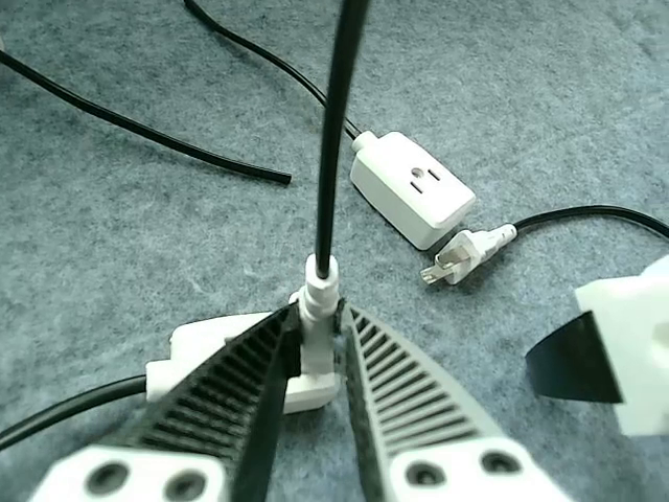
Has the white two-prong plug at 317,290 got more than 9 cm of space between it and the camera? yes
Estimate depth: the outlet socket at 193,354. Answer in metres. 0.140 m from the camera.
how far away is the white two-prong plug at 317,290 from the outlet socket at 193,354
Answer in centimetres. My estimate is 4.8 cm.
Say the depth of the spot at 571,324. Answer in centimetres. Somewhere near 13.2 cm.
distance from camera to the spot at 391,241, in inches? 8.0 in, roughly.
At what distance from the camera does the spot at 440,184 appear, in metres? Looks like 0.198 m.
